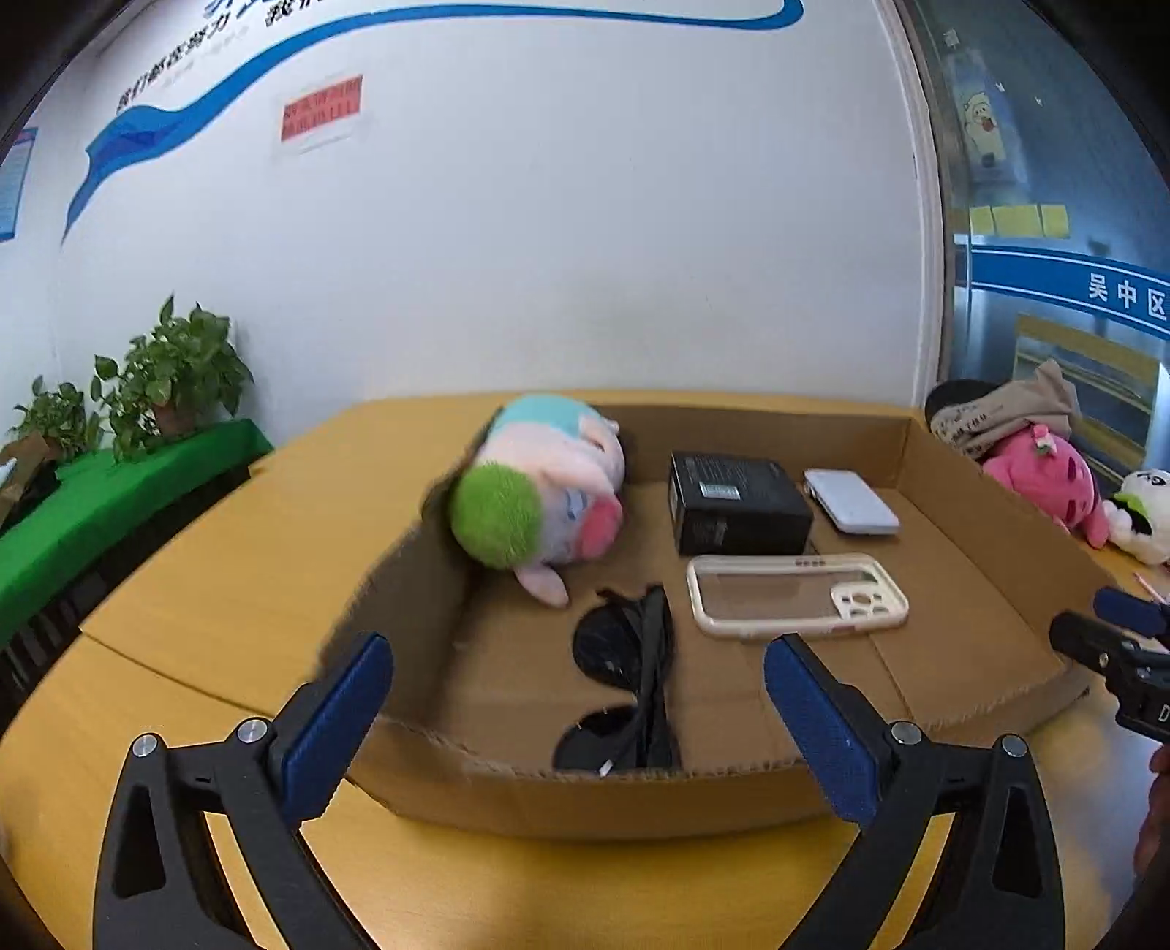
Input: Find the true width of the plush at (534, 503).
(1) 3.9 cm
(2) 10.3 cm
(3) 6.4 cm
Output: (2)
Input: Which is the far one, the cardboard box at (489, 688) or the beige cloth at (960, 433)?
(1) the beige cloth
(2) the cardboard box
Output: (1)
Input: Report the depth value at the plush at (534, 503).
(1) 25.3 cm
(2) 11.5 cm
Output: (1)
